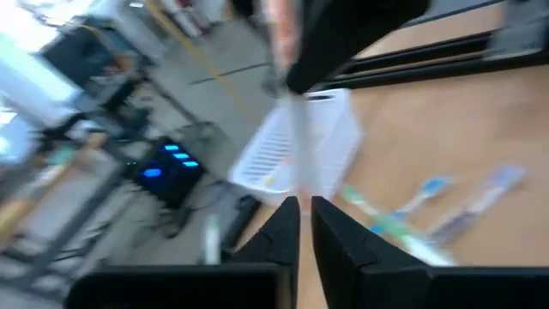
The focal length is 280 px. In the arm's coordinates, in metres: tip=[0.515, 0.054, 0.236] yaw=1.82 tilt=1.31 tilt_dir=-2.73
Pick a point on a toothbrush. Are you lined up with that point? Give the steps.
Toothbrush: pixel (503, 179)
Going straight down, the gripper lands: below the image
Gap right in the image ≈ 0.134 m
Gap up in the image ≈ 0.138 m
Image right, in the arm's axes = (cos(yaw), sin(yaw)) = (cos(1.82), sin(1.82)) = (-0.247, 0.969)
Image up, in the arm's axes = (-sin(yaw), cos(yaw)) = (-0.969, -0.247)
Move = gap right × image right + gap up × image up = 0.134 × (-0.247, 0.969) + 0.138 × (-0.969, -0.247) = (-0.167, 0.096) m
New position = tip + move = (0.515, 0.054) + (-0.167, 0.096) = (0.348, 0.150) m
Length of the move = √((-0.167)² + 0.096²) = 0.193 m
Lined up (within 0.02 m)? 0.193 ≥ 0.02, so no
